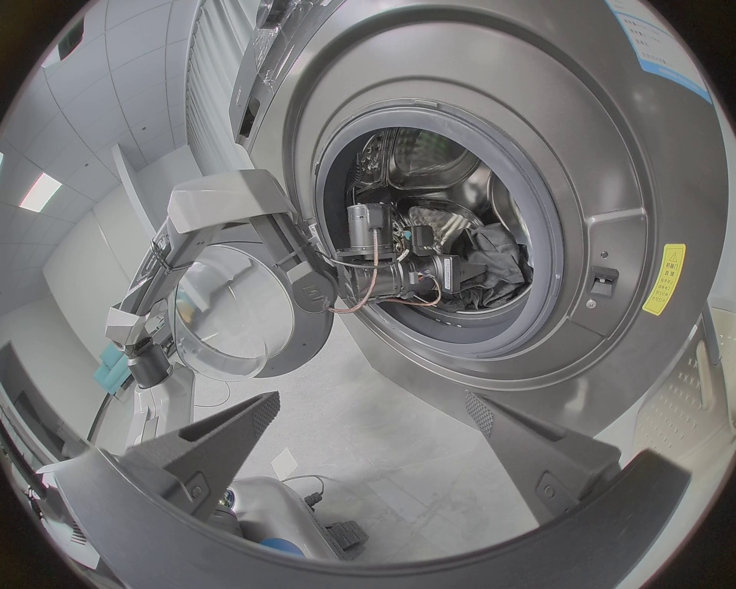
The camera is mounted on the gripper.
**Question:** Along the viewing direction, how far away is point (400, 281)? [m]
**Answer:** It's roughly 0.25 metres from the lens.

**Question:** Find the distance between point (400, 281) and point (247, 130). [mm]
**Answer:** My estimate is 373 millimetres.

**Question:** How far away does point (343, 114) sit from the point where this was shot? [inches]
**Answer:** Roughly 6 inches.

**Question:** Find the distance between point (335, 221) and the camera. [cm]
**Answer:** 30 centimetres, roughly.

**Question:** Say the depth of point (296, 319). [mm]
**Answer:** The depth is 404 millimetres.

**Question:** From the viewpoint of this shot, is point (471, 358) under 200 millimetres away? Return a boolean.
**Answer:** False

